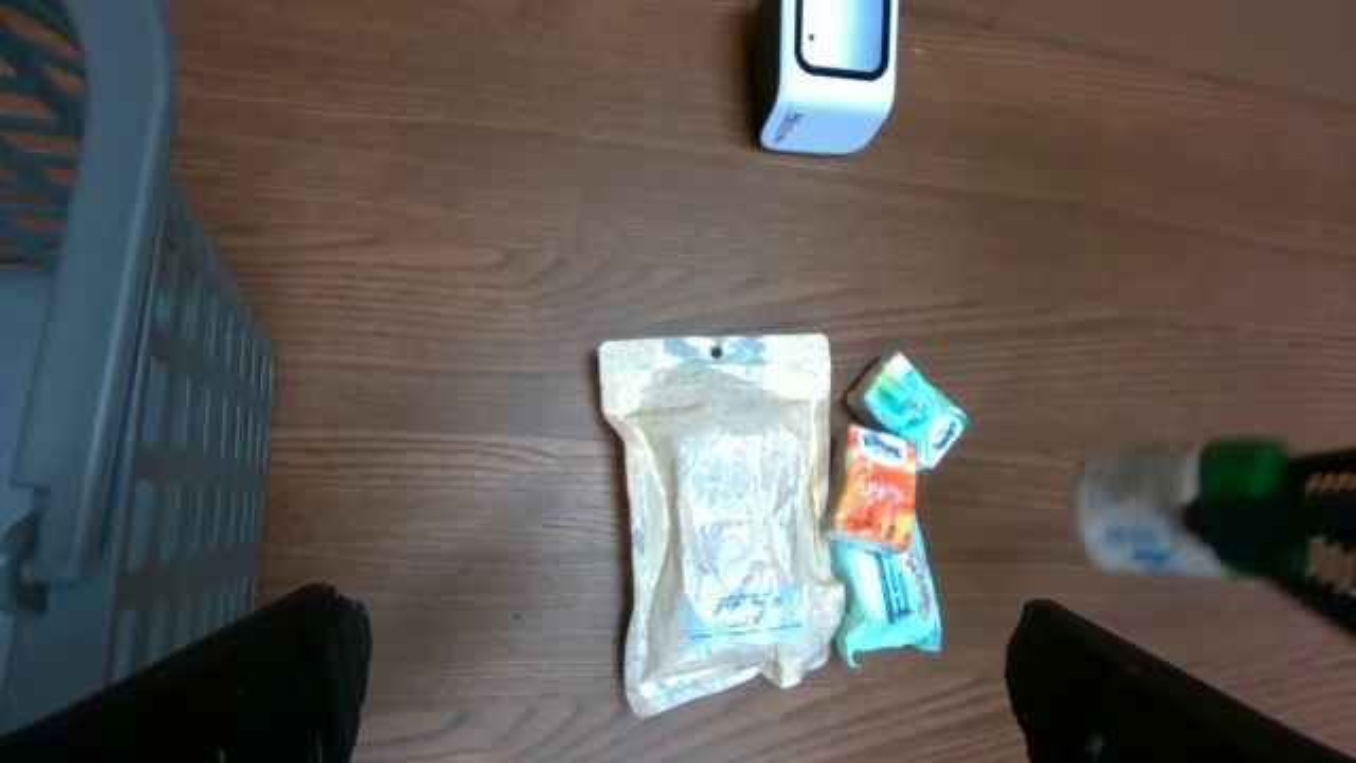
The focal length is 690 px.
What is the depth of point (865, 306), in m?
0.521
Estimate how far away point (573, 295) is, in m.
0.462
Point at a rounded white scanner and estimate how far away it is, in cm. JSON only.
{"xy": [827, 43], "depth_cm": 46.7}
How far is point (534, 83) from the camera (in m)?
0.482
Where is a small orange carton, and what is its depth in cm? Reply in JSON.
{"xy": [878, 486], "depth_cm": 44.3}
